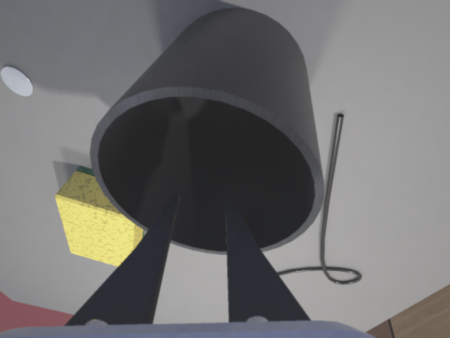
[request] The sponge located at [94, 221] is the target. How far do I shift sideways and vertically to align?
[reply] left by 4 inches / down by 3 inches
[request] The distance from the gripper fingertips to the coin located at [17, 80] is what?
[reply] 7 inches
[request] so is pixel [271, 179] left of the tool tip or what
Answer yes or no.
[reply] no
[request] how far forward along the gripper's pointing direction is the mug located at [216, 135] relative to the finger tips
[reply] 3 inches
